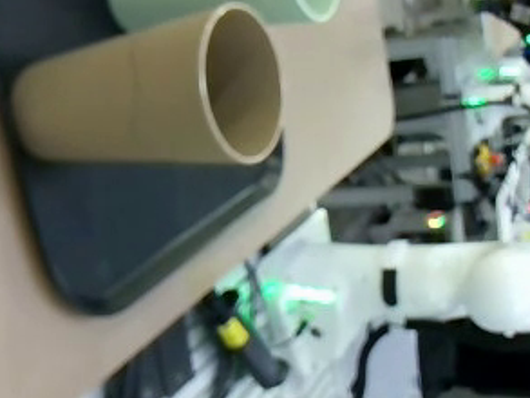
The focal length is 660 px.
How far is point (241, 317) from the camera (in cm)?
83.5
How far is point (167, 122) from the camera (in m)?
0.327
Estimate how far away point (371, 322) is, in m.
0.991
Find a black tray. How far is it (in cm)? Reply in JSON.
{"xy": [116, 225], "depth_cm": 48.0}
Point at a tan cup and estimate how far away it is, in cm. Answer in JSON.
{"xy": [185, 89], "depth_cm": 31.4}
